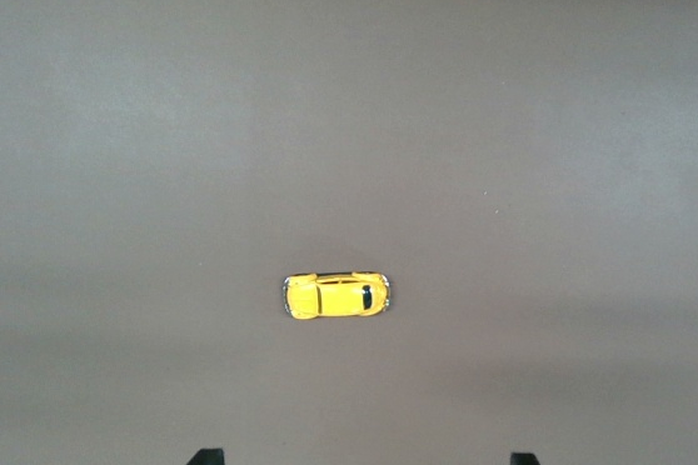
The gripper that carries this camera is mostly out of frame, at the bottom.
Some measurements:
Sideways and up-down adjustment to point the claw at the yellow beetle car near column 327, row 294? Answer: 6 cm to the left / 1 cm up
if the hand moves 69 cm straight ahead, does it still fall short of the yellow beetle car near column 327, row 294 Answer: Nope
